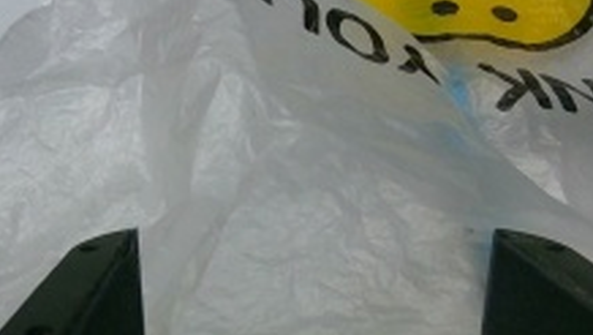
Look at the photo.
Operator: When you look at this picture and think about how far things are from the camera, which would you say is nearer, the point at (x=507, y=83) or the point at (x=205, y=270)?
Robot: point at (x=205, y=270)
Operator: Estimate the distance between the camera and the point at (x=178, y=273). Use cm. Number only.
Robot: 20.1
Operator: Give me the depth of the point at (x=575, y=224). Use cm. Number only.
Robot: 21.0
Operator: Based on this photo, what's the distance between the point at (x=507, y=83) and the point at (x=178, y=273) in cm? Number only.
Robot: 15.6
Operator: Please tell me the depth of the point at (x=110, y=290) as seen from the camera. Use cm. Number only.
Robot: 8.4
